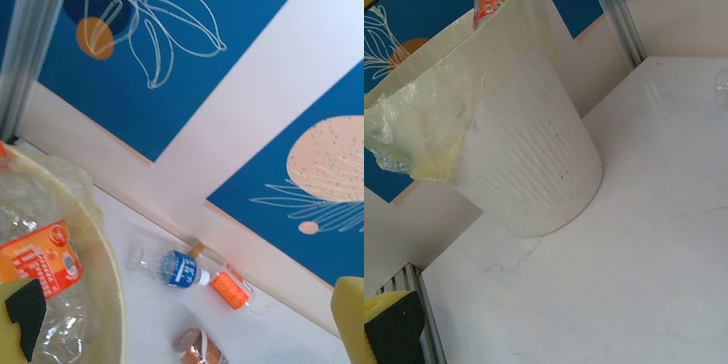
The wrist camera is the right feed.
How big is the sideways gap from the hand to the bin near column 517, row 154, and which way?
3.0 inches left, roughly.

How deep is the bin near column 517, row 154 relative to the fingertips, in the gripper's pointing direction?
Looks like 12.6 inches.

